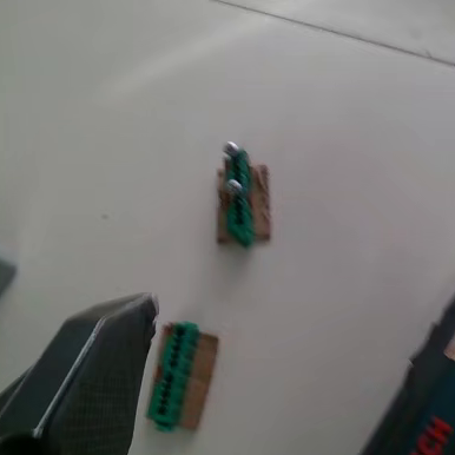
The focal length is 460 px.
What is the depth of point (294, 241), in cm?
22.8
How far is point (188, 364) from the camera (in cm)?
20.8
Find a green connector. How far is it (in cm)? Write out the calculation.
Pixel: (164, 409)
Edges: (160, 430), (187, 322)
Size in pixels = sqrt((187 - 160)**2 + (430 - 322)**2) = 111 px
Actual size ~ 4.9 cm
Distance from the camera = focal length * actual size / size in pixels = 460 * 4.9 / 111 = 20.3 cm
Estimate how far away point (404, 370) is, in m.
0.197
